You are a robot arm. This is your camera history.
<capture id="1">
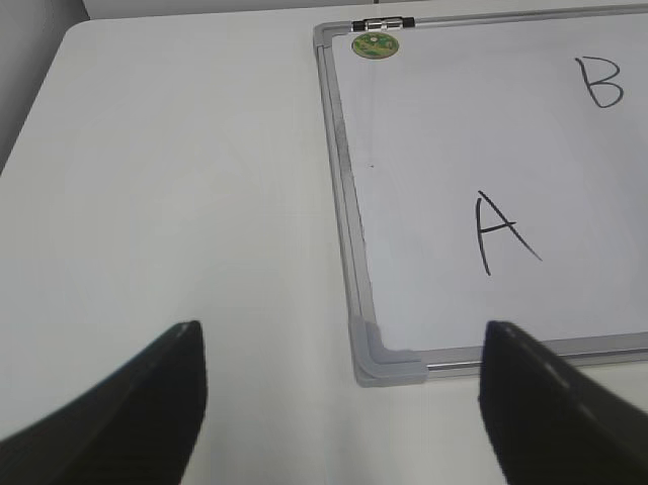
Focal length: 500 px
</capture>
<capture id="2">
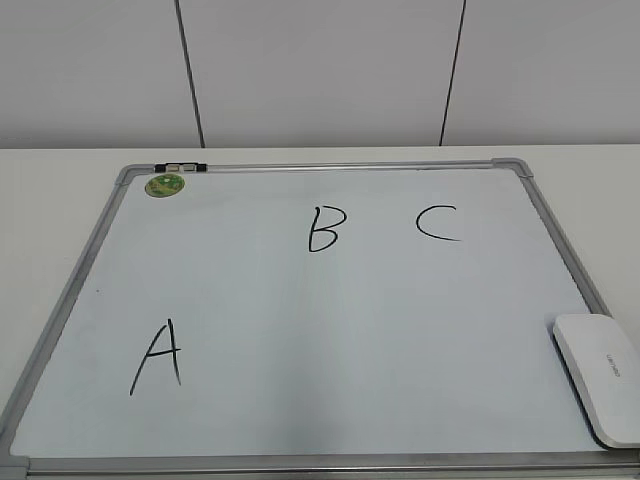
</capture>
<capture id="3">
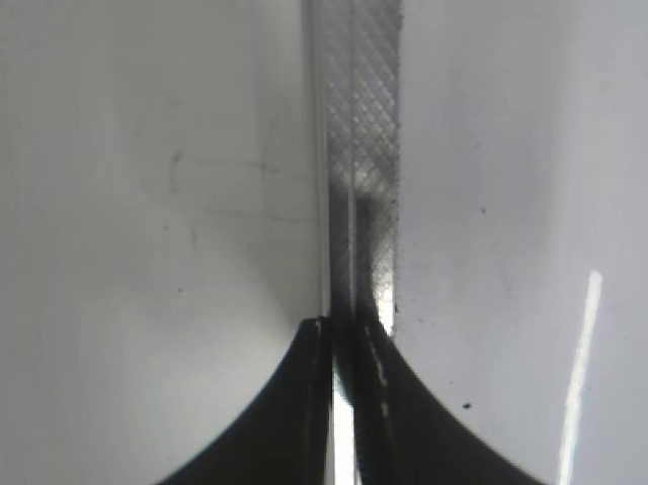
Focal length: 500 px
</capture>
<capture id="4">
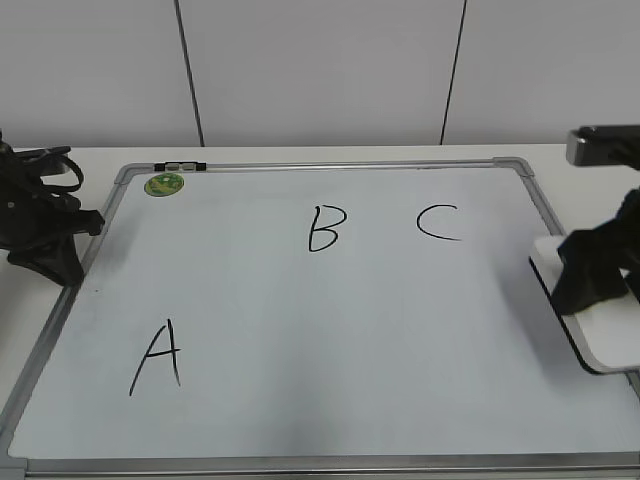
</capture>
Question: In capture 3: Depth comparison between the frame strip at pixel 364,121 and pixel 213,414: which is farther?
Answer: Pixel 213,414.

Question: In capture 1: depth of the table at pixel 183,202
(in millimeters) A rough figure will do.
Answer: 438 mm.

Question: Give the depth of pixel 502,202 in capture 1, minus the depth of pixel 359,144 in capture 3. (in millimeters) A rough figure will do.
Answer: 322 mm.

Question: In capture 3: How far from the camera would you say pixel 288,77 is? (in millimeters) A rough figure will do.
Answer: 103 mm.

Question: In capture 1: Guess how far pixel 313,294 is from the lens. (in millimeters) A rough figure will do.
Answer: 378 mm.

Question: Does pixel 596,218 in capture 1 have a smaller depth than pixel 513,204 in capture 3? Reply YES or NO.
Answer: NO.

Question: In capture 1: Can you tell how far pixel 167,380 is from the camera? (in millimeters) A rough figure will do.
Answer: 97 mm.

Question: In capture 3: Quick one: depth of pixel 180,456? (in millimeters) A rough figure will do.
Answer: 127 mm.

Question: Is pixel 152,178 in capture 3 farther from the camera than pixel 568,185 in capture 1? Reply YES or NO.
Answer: NO.

